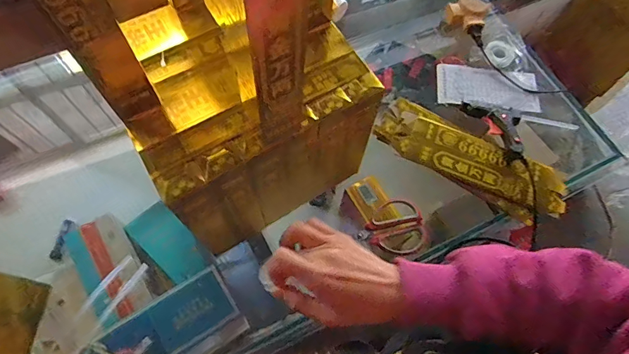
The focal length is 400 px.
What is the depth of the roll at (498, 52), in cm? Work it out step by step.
Opposite edges: (489, 42), (510, 64)
True size ~ 5.8 cm
Apparent size = sqrt((510 - 489)**2 + (64 - 42)**2) = 30 px
Depth = focal length * true size / apparent size = 400 * 5.8 / 30 = 77.3 cm
